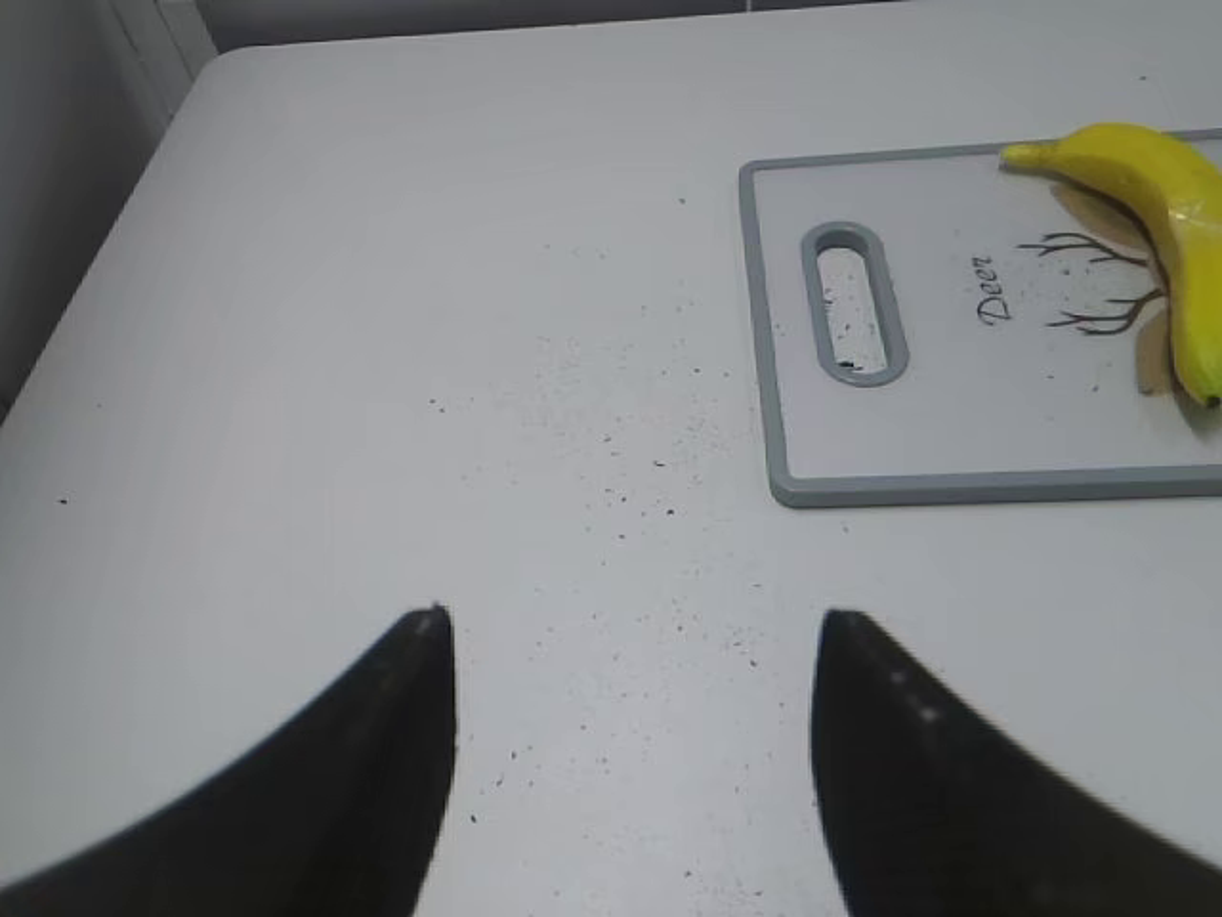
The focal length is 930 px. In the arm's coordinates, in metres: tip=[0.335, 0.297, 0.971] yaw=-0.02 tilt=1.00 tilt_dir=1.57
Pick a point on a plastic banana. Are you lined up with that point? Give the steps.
Plastic banana: at (1148, 170)
Where the gripper would land if lowered straight down: below the image
Gap right in the image ≈ 0.239 m
Gap up in the image ≈ 0.318 m
Image right, in the arm's axes = (cos(yaw), sin(yaw)) = (cos(-0.02), sin(-0.02)) = (1.000, -0.020)
Image up, in the arm's axes = (-sin(yaw), cos(yaw)) = (0.020, 1.000)
Move = gap right × image right + gap up × image up = 0.239 × (1.000, -0.020) + 0.318 × (0.020, 1.000) = (0.245, 0.313) m
Goal = tip + move = (0.335, 0.297) + (0.245, 0.313) = (0.580, 0.610) m
Distance to move = √(0.245² + 0.313²) = 0.397 m
Lined up (within 0.02 m)? 0.397 ≥ 0.02, so no
